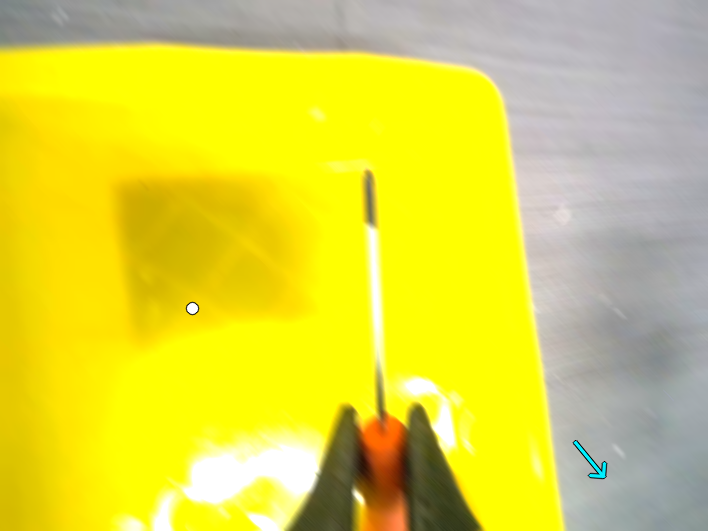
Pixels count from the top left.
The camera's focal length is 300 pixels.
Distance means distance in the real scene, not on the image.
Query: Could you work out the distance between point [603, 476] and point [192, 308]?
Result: 0.308 m.
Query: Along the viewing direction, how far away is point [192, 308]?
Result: 0.154 m.
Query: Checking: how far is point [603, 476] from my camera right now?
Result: 0.218 m.
